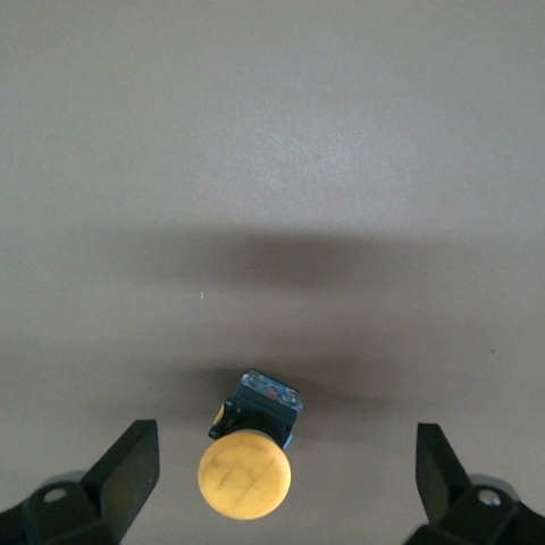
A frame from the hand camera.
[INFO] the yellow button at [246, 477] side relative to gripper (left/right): left
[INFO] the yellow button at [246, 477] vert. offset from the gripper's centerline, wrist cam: 2.6 centimetres down
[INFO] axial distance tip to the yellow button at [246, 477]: 1.4 centimetres
